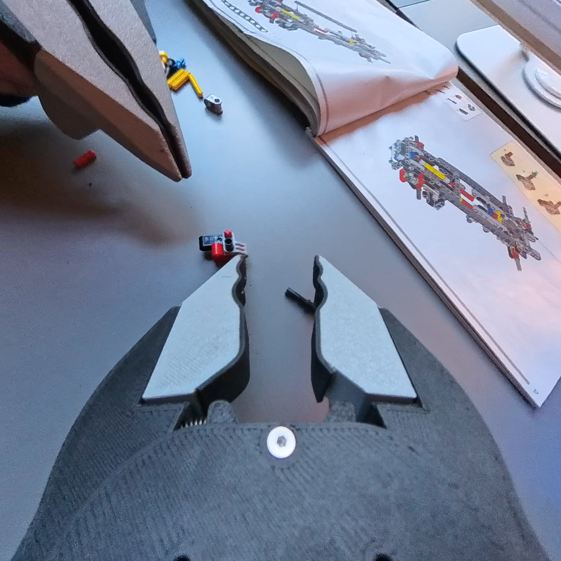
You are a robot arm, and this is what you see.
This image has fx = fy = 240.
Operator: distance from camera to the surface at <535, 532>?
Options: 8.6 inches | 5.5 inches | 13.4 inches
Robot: 5.5 inches
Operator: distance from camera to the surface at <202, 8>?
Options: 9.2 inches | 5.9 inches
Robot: 9.2 inches
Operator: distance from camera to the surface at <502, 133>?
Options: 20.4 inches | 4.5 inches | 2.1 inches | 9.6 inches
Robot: 9.6 inches
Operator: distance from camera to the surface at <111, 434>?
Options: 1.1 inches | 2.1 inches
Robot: 2.1 inches
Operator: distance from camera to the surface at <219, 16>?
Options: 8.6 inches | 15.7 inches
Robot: 8.6 inches
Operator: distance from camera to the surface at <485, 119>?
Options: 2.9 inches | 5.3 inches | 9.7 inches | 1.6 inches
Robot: 9.7 inches
